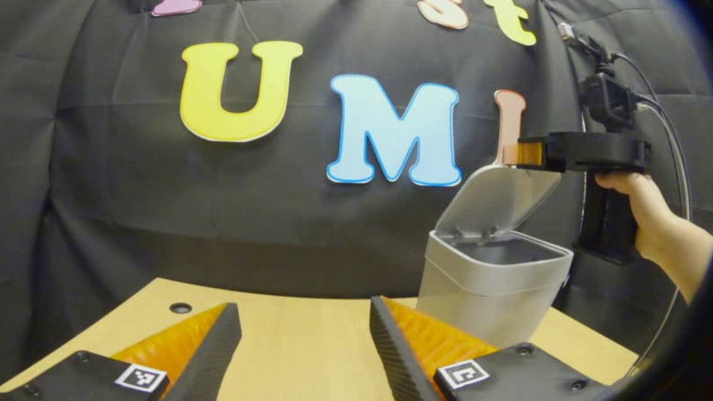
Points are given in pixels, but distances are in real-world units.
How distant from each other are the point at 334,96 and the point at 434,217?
17.48 inches

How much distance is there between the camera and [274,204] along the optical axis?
0.69 m

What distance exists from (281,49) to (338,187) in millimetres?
436

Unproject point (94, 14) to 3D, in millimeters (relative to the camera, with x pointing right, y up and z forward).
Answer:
(-900, 766, 461)

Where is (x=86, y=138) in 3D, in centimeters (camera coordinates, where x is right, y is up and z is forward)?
(-80.3, 20.3, 54.9)

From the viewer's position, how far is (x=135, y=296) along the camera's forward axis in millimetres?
561

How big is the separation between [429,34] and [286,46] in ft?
1.35

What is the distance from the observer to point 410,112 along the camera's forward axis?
69.2 cm

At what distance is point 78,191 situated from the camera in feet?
1.87

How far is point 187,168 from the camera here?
0.63 meters

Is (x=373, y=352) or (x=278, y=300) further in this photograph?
(x=278, y=300)

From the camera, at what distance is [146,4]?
1.671 feet

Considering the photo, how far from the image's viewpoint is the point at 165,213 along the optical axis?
2.089ft

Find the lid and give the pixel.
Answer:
(503, 194)

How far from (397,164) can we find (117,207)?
0.80 meters

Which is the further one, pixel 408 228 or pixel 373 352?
pixel 408 228

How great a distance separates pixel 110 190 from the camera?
59.4 cm

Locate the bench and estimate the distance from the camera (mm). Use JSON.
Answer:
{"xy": [302, 349], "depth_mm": 524}

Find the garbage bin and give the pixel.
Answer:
(488,286)
